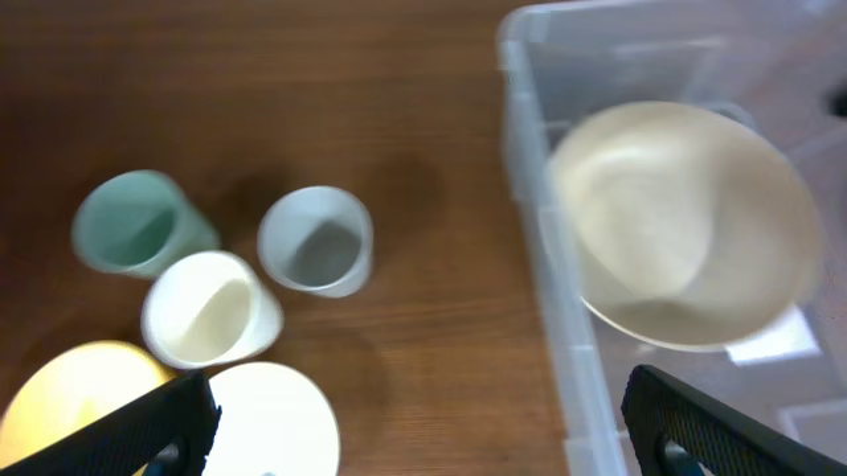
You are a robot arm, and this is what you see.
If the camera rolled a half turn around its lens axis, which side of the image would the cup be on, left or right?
right
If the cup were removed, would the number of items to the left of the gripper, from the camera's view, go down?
yes
